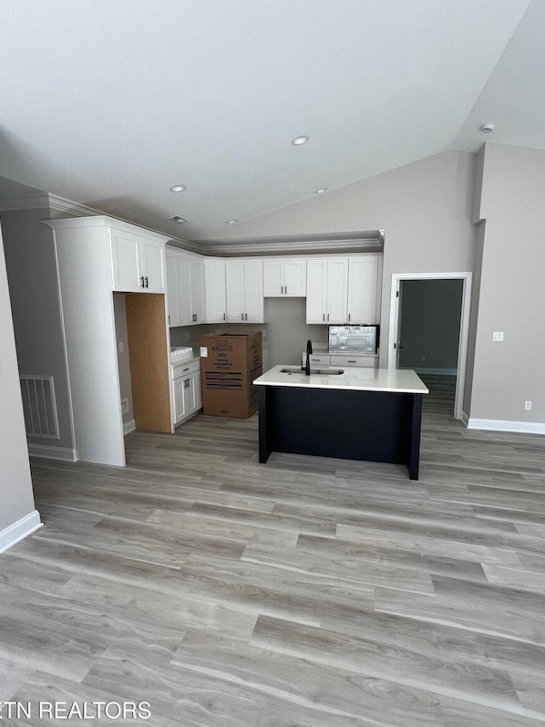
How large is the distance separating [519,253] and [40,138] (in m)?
4.79

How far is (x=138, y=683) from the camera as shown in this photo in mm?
1571

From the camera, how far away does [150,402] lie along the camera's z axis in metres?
4.56

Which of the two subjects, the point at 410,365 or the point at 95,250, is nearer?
the point at 95,250

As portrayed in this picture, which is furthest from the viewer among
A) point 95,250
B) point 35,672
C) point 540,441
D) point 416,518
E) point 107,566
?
point 540,441

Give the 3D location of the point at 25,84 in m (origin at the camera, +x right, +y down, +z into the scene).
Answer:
(-1.38, -1.56, 2.01)

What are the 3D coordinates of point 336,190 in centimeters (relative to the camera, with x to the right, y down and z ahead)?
(87, -234, 482)

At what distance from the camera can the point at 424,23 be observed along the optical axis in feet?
7.37

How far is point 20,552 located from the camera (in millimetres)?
2421

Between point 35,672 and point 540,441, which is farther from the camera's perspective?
point 540,441

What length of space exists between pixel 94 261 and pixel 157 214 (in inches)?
50.3

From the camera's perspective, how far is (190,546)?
8.02 feet

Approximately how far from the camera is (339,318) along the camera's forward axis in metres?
5.35

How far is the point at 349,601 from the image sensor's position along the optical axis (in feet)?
6.49

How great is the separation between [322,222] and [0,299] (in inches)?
152

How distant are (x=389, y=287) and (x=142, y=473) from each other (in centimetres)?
377

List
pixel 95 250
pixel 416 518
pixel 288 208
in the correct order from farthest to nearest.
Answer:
pixel 288 208, pixel 95 250, pixel 416 518

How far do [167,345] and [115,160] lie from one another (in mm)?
1984

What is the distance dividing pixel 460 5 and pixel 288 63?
1089 millimetres

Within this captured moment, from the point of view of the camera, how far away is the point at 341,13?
2.03 metres

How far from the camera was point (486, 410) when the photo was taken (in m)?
4.51

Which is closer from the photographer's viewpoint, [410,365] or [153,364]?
[153,364]

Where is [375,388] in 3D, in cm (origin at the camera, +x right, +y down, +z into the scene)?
(93, 22, 323)
